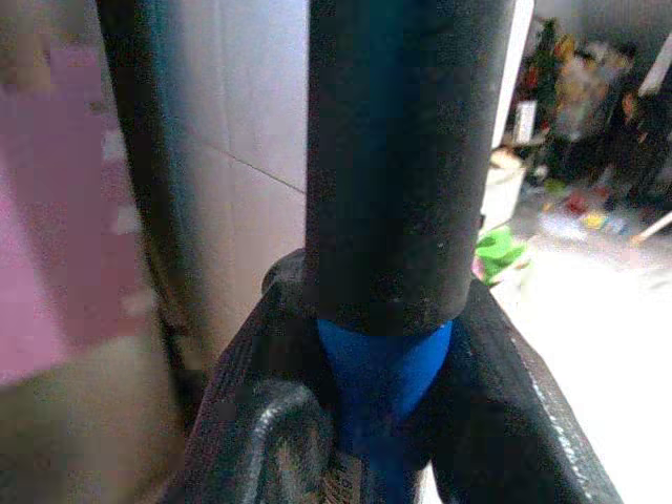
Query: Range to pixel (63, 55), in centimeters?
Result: 47.3 cm or so.
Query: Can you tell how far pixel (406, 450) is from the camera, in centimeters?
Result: The depth is 6.9 cm.
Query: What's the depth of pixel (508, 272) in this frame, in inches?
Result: Somewhere near 36.0 in.
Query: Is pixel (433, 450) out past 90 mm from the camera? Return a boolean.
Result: false
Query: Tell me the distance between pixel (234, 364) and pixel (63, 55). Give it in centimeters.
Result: Approximately 55.0 cm.
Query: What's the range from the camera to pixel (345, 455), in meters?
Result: Pixel (345, 455) sits about 0.071 m away.
